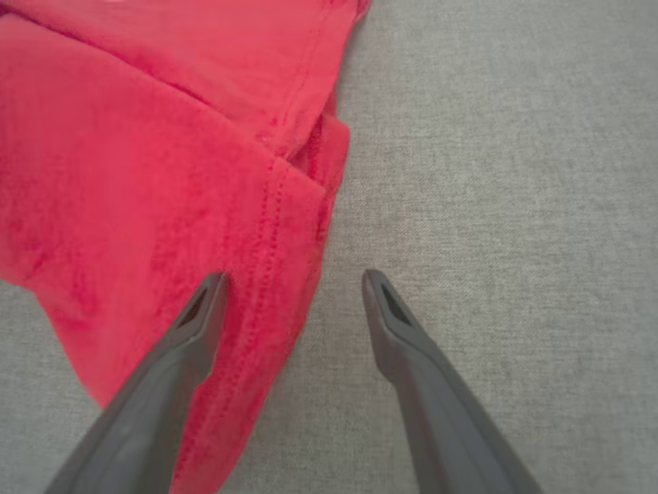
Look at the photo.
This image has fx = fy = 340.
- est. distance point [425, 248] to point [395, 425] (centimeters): 6.4
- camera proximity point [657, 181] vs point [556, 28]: point [657, 181]
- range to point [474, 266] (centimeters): 12.5
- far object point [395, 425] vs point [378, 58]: point [378, 58]
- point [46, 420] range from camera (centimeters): 11.7
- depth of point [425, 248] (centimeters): 12.9
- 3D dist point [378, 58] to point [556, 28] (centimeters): 8.7
